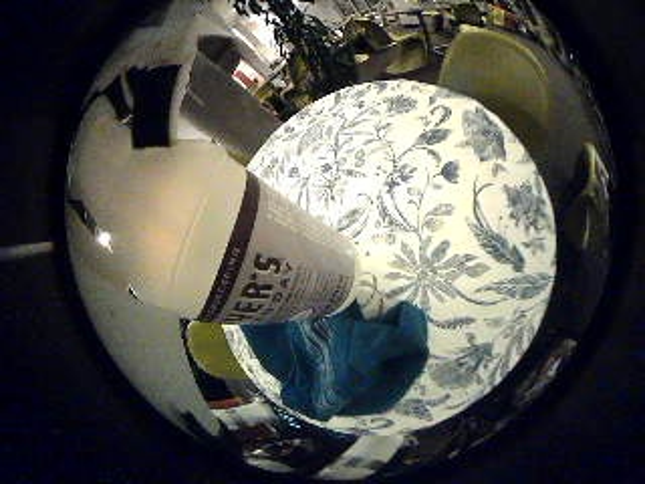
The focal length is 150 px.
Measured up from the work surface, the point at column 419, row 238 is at 0 mm.
